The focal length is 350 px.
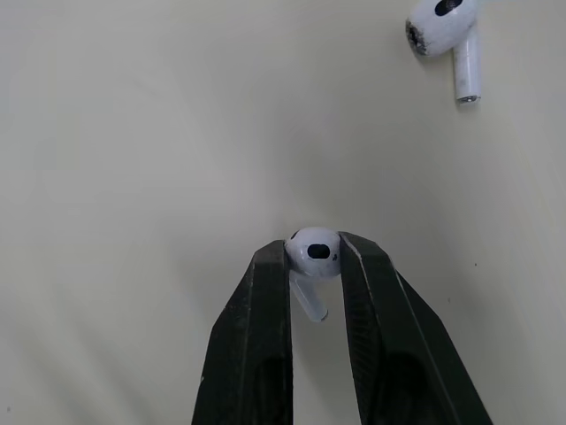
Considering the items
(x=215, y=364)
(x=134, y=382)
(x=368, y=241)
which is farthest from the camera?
(x=134, y=382)

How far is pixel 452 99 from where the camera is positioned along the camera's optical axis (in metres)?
0.101

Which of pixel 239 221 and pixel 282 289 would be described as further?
pixel 239 221

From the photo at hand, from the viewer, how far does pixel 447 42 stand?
91 mm

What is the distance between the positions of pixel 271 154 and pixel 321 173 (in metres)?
0.016

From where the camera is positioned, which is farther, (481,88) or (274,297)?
(481,88)

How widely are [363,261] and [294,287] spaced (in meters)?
0.030

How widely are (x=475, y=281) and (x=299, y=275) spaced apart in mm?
55

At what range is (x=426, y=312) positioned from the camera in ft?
0.218

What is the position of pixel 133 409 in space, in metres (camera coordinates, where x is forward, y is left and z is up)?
(0.121, 0.054, -0.070)

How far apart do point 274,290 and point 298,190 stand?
41 millimetres

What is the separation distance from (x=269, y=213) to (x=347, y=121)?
0.118 ft

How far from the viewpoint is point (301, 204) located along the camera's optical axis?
10.5cm

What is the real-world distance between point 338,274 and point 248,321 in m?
0.036

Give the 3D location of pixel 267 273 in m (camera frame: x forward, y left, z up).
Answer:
(0.076, 0.004, -0.013)

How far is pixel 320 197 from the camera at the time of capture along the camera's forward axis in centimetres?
10.5

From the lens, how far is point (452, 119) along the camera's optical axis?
102 millimetres

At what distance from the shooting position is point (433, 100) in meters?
0.101

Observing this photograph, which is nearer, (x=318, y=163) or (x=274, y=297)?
(x=274, y=297)

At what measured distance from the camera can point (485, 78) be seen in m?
0.098

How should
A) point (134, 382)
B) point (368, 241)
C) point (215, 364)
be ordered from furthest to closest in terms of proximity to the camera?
1. point (134, 382)
2. point (368, 241)
3. point (215, 364)

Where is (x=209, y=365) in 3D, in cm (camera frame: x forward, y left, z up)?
(6.2, 1.4, -2.7)

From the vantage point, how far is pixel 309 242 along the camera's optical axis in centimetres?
9.7
